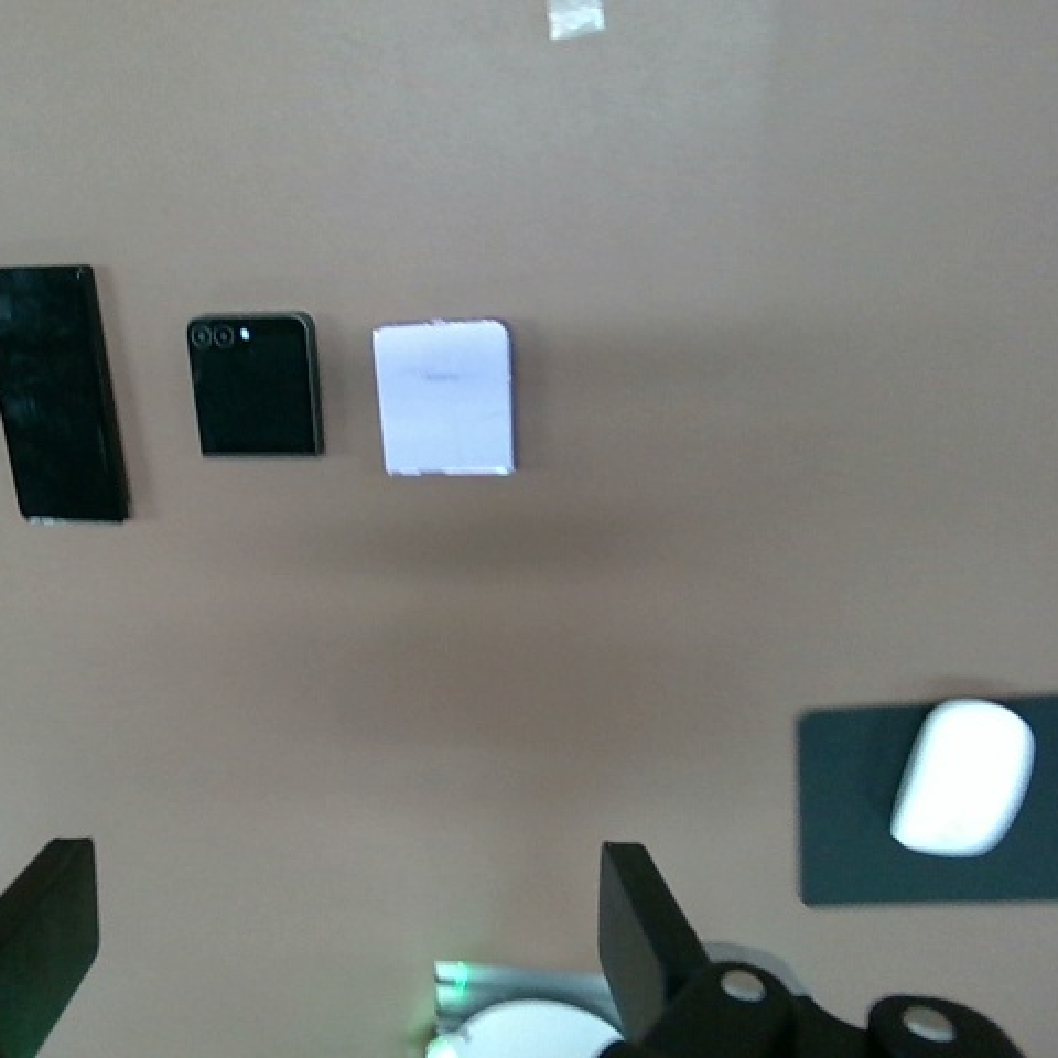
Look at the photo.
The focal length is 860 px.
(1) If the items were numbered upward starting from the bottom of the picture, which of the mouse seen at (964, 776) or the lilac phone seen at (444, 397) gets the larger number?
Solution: the lilac phone
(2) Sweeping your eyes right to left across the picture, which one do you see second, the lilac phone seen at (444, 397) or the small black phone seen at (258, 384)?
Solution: the small black phone
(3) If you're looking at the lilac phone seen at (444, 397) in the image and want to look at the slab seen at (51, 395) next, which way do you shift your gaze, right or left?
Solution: left
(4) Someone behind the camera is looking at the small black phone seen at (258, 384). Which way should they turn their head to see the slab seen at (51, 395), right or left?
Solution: left
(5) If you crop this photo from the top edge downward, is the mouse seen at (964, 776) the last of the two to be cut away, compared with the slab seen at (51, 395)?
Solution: yes
